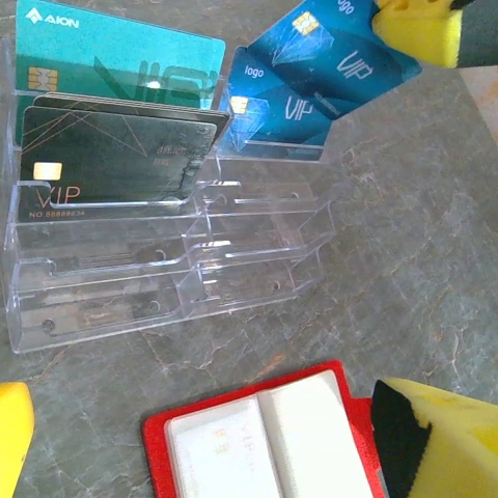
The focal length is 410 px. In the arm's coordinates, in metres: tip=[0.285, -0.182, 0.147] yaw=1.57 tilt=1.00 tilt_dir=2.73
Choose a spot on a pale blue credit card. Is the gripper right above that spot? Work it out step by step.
Pale blue credit card: pixel (73, 51)
Where the gripper would land: (61, 420)
Error right in the picture ≈ -0.035 m (measured parallel to the ground, though from here the point appears right of the landing spot)
Error up in the picture ≈ 0.129 m
Picture right, in the arm's axes = (cos(yaw), sin(yaw)) = (cos(1.57), sin(1.57)) = (0.001, 1.000)
Picture up, in the arm's axes = (-sin(yaw), cos(yaw)) = (-1.000, 0.001)
Move = error right · picture right + error up · picture up = -0.035 · (0.001, 1.000) + 0.129 · (-1.000, 0.001) = (-0.129, -0.035) m
Goal = tip + move = (0.285, -0.182) + (-0.129, -0.035) = (0.156, -0.217) m
Length of the move = √((-0.129)² + (-0.035)²) = 0.134 m
Lined up (within 0.02 m)? 0.134 ≥ 0.02, so no
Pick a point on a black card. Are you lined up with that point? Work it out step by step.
Black card: pixel (93, 156)
Where the gripper would land: (61, 420)
Error right in the picture ≈ -0.017 m (measured parallel to the ground, though from here the point appears right of the landing spot)
Error up in the picture ≈ 0.100 m
Picture right, in the arm's axes = (cos(yaw), sin(yaw)) = (cos(1.57), sin(1.57)) = (0.001, 1.000)
Picture up, in the arm's axes = (-sin(yaw), cos(yaw)) = (-1.000, 0.001)
Move = error right · picture right + error up · picture up = -0.017 · (0.001, 1.000) + 0.100 · (-1.000, 0.001) = (-0.100, -0.017) m
Goal = tip + move = (0.285, -0.182) + (-0.100, -0.017) = (0.185, -0.199) m
Length of the move = √((-0.100)² + (-0.017)²) = 0.101 m
Lined up (within 0.02 m)? 0.101 ≥ 0.02, so no
